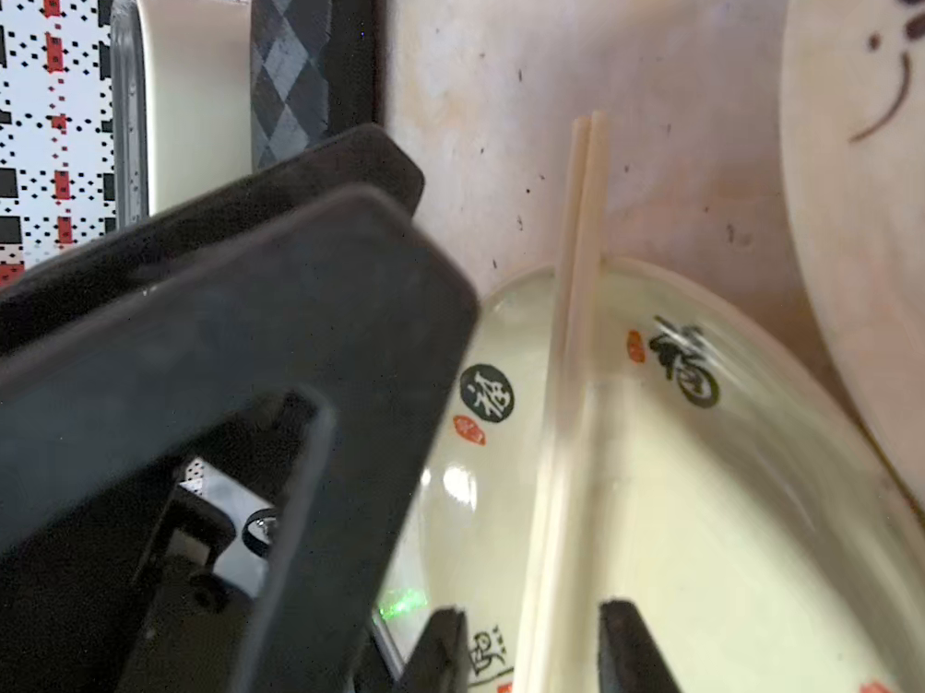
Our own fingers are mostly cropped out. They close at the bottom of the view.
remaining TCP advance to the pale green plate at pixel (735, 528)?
Approximately 0.026m.
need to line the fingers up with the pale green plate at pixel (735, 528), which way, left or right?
Right.
